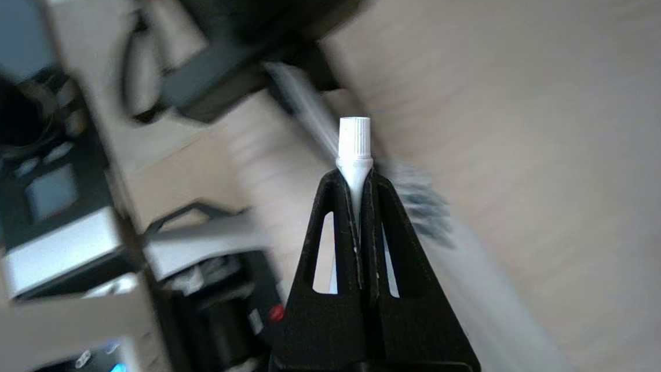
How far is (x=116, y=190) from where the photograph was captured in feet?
1.531

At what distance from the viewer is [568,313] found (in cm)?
19.4

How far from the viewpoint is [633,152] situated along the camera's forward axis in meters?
0.211

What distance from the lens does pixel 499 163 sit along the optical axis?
8.81 inches

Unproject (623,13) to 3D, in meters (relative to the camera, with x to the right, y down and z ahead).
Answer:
(0.183, -0.108, 0.236)

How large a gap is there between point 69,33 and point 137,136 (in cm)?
63.4

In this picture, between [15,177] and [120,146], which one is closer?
[15,177]

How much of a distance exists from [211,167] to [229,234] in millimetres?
446

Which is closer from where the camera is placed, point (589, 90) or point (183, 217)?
point (589, 90)

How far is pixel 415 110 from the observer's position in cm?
24.3

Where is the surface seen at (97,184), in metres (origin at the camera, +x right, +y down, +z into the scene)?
(-0.293, -0.002, 0.456)

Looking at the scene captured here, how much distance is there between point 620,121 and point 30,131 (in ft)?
1.942

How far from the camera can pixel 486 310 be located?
0.205 meters

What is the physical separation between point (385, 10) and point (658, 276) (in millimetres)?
230

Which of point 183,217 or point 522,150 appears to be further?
point 183,217

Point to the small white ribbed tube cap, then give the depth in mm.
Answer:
(354, 137), 125 mm

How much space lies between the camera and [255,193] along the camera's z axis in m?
0.248

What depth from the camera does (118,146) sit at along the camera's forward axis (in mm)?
1303
